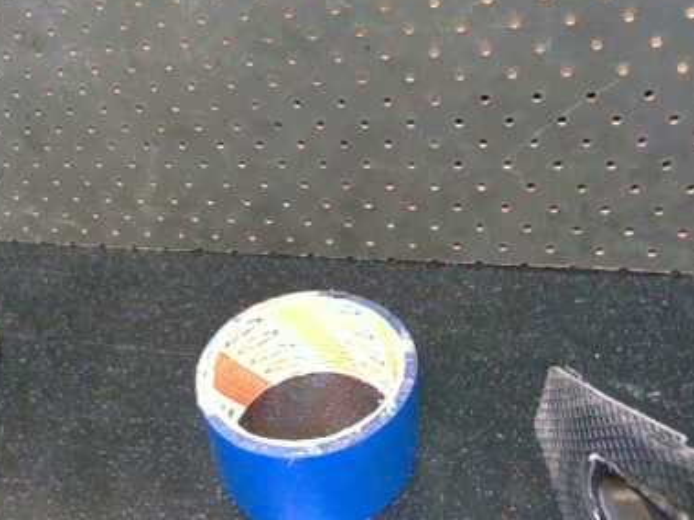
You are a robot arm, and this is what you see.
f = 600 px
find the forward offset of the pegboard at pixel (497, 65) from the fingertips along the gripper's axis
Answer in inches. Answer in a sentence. Moving straight along its axis, the tool tip reaches the level of the pegboard at pixel (497, 65) after 9.2 in.
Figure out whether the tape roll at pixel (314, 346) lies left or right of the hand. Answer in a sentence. The side of the gripper that the tape roll at pixel (314, 346) is on is the right.
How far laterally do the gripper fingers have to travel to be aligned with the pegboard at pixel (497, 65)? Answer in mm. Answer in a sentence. Measured left/right from the fingertips, the pegboard at pixel (497, 65) sits 103 mm to the right.
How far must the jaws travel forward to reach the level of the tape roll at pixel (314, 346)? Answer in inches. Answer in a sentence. The forward offset of the tape roll at pixel (314, 346) from the gripper's fingertips along the gripper's axis is 5.2 in.
